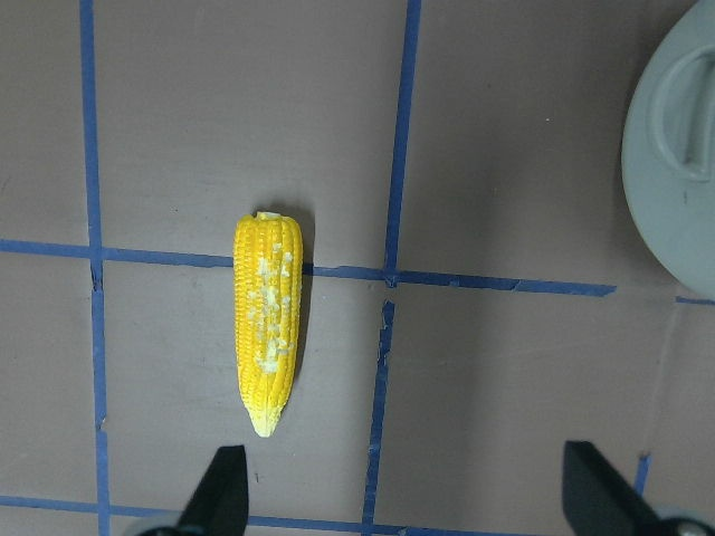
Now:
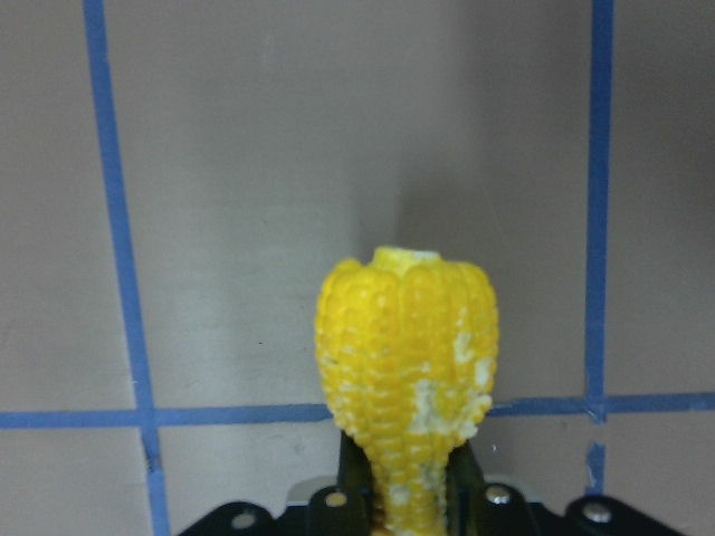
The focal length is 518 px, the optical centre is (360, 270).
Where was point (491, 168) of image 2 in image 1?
[334, 112]
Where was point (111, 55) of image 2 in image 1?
[94, 5]
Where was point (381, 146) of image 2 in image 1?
[266, 89]
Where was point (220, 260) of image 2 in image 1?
[155, 151]
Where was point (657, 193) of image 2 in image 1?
[437, 142]
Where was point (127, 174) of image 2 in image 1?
[98, 86]
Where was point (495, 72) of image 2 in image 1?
[342, 50]
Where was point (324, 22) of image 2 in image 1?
[236, 3]
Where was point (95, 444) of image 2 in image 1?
[59, 268]
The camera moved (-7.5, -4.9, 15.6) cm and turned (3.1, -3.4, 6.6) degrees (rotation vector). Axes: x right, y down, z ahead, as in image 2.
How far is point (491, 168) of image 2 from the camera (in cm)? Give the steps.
Match in image 1: (334, 112)
Lens distortion: small
Without the rotation = (334, 112) rotated by (-3.1, 3.4, -6.6) degrees = (349, 145)
Parallax in x = 349 - 491 = -142 px
Pixels from centre = 349 - 360 = -11 px
Depth = (focal length * move right - pixels from centre * move ahead) / parallax = (518 * (-7.5) - (-11) * 15.6) / (-142) = (-3885 - (-171.6)) / (-142) = -3713.4 / (-142) = 26.2 cm
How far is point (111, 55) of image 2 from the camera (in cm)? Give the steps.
Match in image 1: (94, 5)
Lens distortion: small
Without the rotation = (94, 5) rotated by (-3.1, 3.4, -6.6) degrees = (112, 75)
Parallax in y = 75 - 55 = 20 px
Pixels from centre = 75 - 270 = -195 px
Depth = (focal length * move down - pixels from centre * move ahead) / parallax = (518 * (-4.9) - (-195) * 15.6) / 20 = (-2538.2 - (-3042)) / 20 = 503.8 / 20 = 25.2 cm
